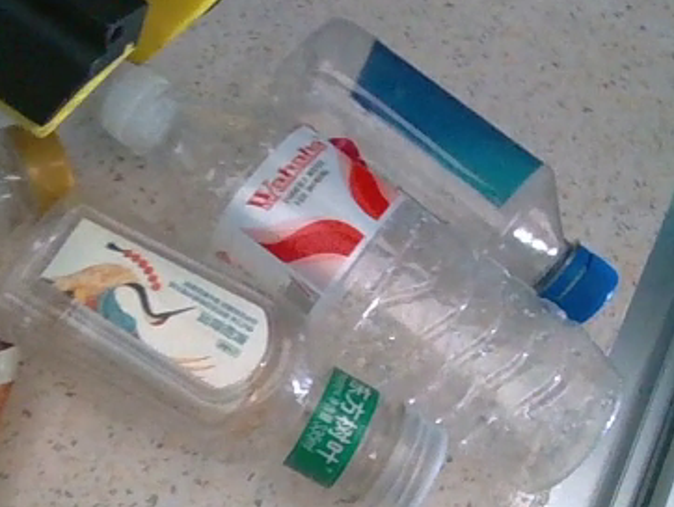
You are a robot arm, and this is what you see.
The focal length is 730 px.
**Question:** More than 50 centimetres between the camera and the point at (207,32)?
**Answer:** No.

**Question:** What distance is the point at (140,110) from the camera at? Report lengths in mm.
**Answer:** 287 millimetres.

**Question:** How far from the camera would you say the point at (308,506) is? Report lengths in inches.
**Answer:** 10.9 inches.

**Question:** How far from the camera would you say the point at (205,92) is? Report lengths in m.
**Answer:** 0.348 metres.

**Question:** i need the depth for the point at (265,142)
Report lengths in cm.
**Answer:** 27.8 centimetres.

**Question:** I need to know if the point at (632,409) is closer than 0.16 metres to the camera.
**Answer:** No.

